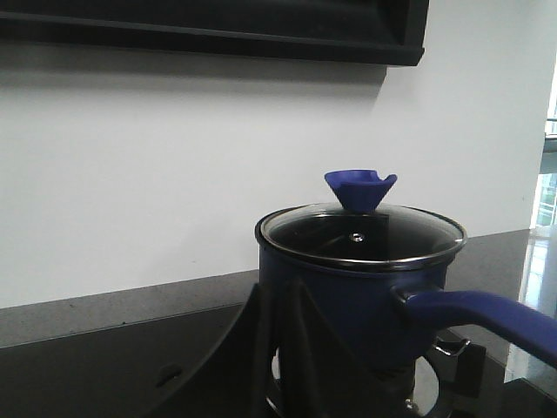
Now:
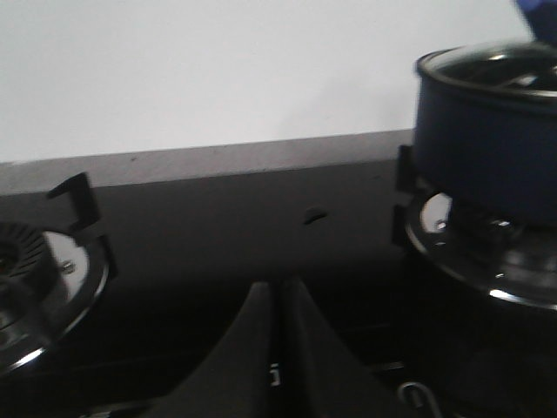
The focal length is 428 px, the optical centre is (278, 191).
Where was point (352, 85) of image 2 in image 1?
[215, 231]
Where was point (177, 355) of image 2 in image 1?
out of view
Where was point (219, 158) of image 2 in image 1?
[74, 313]
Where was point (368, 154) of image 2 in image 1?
[231, 297]
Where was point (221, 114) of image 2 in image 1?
[80, 264]
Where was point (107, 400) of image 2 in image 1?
out of view
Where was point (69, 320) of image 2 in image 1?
out of view
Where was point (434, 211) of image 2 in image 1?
hidden
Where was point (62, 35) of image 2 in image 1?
out of view
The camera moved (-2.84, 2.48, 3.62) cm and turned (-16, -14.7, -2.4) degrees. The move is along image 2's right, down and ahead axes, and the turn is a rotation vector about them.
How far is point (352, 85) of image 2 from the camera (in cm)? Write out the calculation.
Same point in image 1: (215, 231)
Lens distortion: small
Without the rotation = (215, 231) rotated by (16, 14.7, 2.4) degrees = (327, 110)
Shift in x = 327 - 352 = -25 px
Pixels from centre = 327 - 278 = 49 px
Depth = (focal length * move right - pixels from centre * move ahead) / shift = (428 * (-2.84) - 49 * 3.62) / (-25) = (-1215.52 - 177.38) / (-25) = -1392.9 / (-25) = 55.7 cm
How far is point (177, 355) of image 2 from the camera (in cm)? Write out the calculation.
Same point in image 1: out of view, so can't triangulate
Depth by eye ~ 28.3 cm
